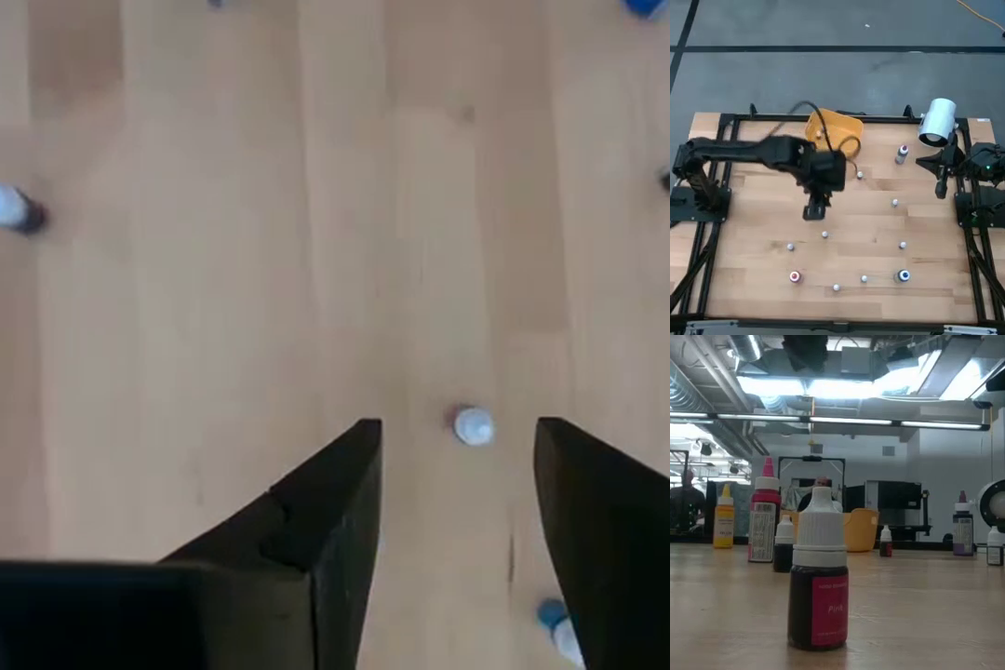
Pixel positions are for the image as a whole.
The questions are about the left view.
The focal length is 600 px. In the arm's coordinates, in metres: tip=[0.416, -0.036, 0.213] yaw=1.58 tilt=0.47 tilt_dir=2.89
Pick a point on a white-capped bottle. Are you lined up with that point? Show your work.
White-capped bottle: pixel (475, 427)
Where the gripper would land: (356, 418)
Error right in the image ≈ 0.057 m
Error up in the image ≈ -0.004 m
Image right, in the arm's axes = (cos(yaw), sin(yaw)) = (cos(1.58), sin(1.58)) = (-0.009, 1.000)
Image up, in the arm's axes = (-sin(yaw), cos(yaw)) = (-1.000, -0.009)
Move = error right · image right + error up · image up = 0.057 · (-0.009, 1.000) + (-0.004) · (-1.000, -0.009) = (0.003, 0.057) m
Goal = tip + move = (0.416, -0.036) + (0.003, 0.057) = (0.419, 0.021) m
Distance to move = √(0.003² + 0.057²) = 0.057 m
Lined up (within 0.02 m)? 0.057 ≥ 0.02, so no
